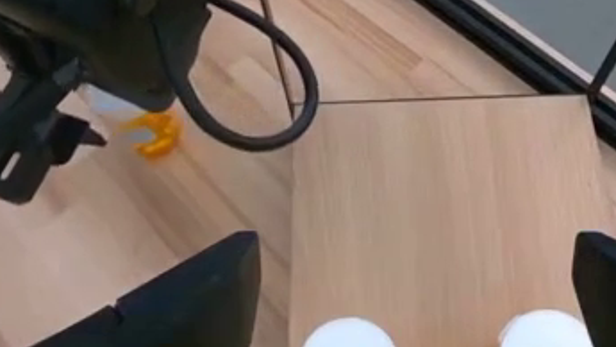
**Question:** Depth estimate for the point at x=597, y=31, please.
Options: 1.474m | 4.574m | 2.596m
**Answer:** 1.474m

**Question:** Report the depth value at the shelf at x=447, y=203.
Options: 0.185m | 0.351m
**Answer:** 0.351m

**Question:** Tell me the distance from the viewpoint to the orange bottle at x=156, y=136.
Options: 0.444m | 1.427m | 0.796m
**Answer:** 0.444m

**Question:** Depth of the point at x=432, y=29 from the viewer?
Options: 0.461m | 0.722m
**Answer:** 0.461m

**Question:** How far is it from the shelf at x=447, y=203 over to the orange bottle at x=156, y=136?
Options: 0.106m | 0.473m | 0.050m | 0.224m
**Answer:** 0.224m

